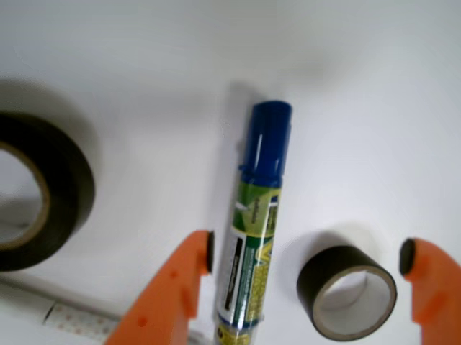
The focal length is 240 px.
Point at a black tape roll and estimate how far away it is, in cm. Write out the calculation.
Pixel: (56, 163)
Endpoints: (47, 122), (47, 257)
Size in pixels = 257 - 122 = 135 px
Real size ≈ 5.3 cm
Distance from the camera = focal length × real size / size in pixels = 240 × 5.3 / 135 = 9.4 cm
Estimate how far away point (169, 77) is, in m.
0.104
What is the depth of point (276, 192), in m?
0.103
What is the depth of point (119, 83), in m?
0.102
